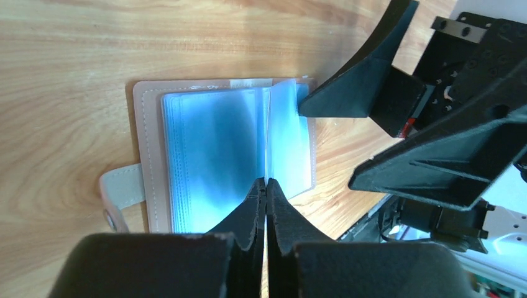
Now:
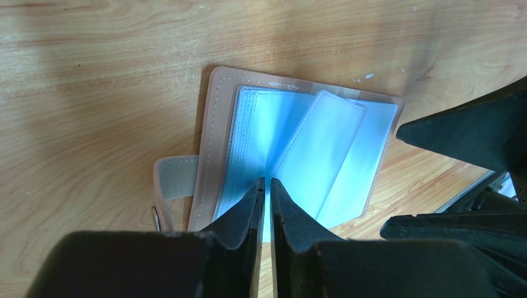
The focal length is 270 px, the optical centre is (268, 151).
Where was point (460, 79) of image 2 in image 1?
hidden
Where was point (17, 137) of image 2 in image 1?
[37, 74]
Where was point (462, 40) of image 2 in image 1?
hidden
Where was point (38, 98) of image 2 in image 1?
[59, 44]
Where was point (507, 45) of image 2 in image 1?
hidden
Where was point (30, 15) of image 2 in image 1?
out of view
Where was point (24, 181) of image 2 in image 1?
[34, 116]
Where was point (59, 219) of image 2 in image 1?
[58, 160]
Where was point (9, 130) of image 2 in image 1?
[32, 67]
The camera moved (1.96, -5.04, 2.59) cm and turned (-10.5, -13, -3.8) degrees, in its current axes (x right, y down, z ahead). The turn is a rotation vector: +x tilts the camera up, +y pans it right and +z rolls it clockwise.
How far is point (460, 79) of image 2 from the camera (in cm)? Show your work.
Same point in image 1: hidden, so can't triangulate
Estimated depth ~ 25.6 cm
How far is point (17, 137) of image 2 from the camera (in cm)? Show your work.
Same point in image 1: (37, 74)
Lens distortion: small
Corrected for the turn = (37, 74) rotated by (10.5, 13, 3.8) degrees = (122, 21)
Disparity in y = 21 - 137 = -116 px
Pixels from centre = 21 - 151 = -130 px
Depth = (focal length * move down - pixels from centre * move ahead) / disparity = (270 * (-5.04) - (-130) * 2.59) / (-116) = (-1360.8 - (-336.7)) / (-116) = -1024.1 / (-116) = 8.8 cm
